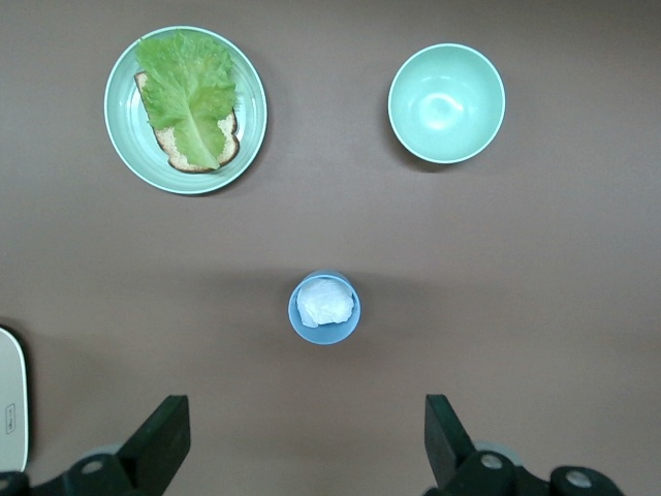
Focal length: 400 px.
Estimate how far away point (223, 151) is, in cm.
49.5
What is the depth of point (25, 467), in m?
0.568
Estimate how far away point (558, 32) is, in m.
0.497
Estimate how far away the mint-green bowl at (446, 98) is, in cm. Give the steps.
Real size: about 13.3 cm
Opposite edges: (446, 43), (446, 162)
Size in the image = 162 - 43 = 119 px
Distance = focal length * real size / size in the image = 400 * 13.3 / 119 = 44.7 cm
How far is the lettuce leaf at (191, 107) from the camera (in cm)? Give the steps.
Real size: about 16.3 cm
Opposite edges: (179, 30), (200, 166)
Size in the image = sqrt((200 - 179)^2 + (166 - 30)^2) = 138 px
Distance = focal length * real size / size in the image = 400 * 16.3 / 138 = 47.2 cm
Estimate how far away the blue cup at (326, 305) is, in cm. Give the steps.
Real size: about 8.5 cm
Opposite edges: (298, 334), (350, 283)
Size in the image = sqrt((350 - 298)^2 + (334 - 283)^2) = 73 px
Distance = focal length * real size / size in the image = 400 * 8.5 / 73 = 46.6 cm
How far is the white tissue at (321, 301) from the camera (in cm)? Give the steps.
Real size: about 6.4 cm
Opposite edges: (298, 306), (351, 296)
Size in the image = sqrt((351 - 298)^2 + (306 - 296)^2) = 54 px
Distance = focal length * real size / size in the image = 400 * 6.4 / 54 = 47.4 cm
